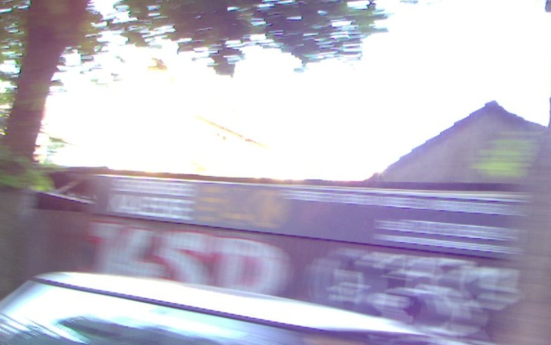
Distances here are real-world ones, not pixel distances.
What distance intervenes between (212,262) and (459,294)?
140 inches

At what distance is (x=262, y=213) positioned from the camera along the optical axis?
8492 mm

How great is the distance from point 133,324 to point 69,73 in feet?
35.3

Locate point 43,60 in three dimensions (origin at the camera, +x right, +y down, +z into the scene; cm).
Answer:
(-344, -156, 1143)

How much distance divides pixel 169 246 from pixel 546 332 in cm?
573

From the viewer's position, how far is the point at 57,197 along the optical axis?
2176 cm

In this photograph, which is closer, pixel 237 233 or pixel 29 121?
pixel 237 233

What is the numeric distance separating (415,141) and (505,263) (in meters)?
7.40

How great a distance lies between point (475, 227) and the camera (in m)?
6.56

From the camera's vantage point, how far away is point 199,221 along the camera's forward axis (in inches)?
360

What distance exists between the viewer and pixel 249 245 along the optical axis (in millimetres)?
8580

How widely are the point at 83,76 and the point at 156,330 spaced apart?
404 inches

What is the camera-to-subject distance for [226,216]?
348 inches

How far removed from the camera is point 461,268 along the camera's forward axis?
663cm

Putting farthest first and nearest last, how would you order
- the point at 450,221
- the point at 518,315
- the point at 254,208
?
the point at 254,208 > the point at 450,221 > the point at 518,315

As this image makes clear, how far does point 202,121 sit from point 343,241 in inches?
2498

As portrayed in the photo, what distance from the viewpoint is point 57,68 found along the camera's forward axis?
11.6 meters

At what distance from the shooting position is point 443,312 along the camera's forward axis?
21.7 ft

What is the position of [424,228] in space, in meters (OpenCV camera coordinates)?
(1.56, 0.55, 6.96)

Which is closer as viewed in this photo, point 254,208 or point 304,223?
point 304,223

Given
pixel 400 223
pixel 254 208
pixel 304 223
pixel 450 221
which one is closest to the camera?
pixel 450 221

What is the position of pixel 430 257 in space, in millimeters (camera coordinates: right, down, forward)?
(1590, 829, 6849)

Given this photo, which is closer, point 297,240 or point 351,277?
point 351,277
